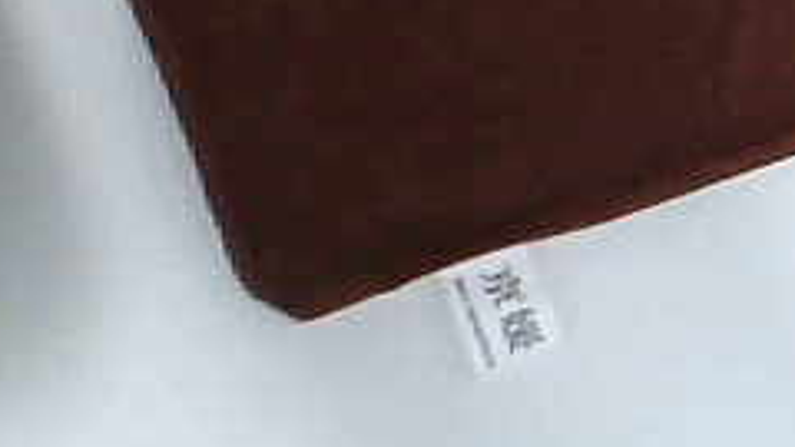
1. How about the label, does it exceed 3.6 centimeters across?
No
